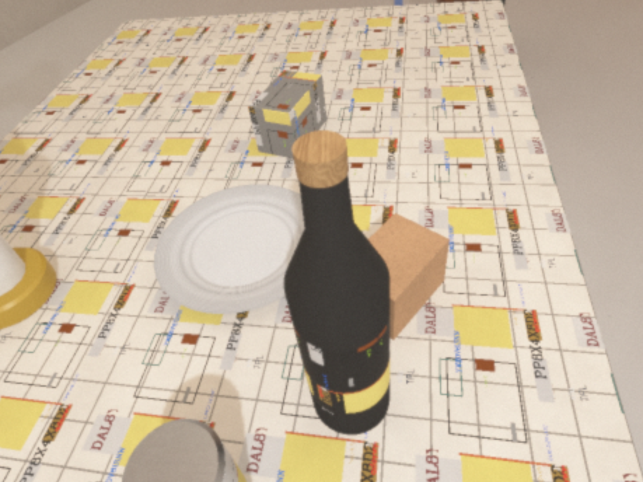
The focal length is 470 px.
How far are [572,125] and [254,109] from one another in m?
1.64

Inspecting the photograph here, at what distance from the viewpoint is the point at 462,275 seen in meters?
0.56

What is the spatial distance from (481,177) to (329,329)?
44.3 cm

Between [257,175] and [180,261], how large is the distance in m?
0.19

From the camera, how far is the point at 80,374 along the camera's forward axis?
0.52 metres

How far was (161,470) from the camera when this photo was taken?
33.7cm

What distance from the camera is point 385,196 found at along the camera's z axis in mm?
666

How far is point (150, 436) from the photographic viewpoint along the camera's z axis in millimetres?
354

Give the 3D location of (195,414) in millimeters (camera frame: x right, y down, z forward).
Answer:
(-126, 172, 478)

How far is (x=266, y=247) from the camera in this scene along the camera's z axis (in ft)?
2.03

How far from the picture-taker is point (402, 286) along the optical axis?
1.538 ft

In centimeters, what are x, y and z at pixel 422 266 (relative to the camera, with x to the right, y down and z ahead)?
(10.2, 2.6, 48.3)

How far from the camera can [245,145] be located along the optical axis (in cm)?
78.8

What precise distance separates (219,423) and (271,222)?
27.4 centimetres

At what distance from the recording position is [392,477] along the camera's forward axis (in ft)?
1.39

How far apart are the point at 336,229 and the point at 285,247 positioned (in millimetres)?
337

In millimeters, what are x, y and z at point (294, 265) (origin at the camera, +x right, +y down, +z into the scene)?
(-18, 16, 318)
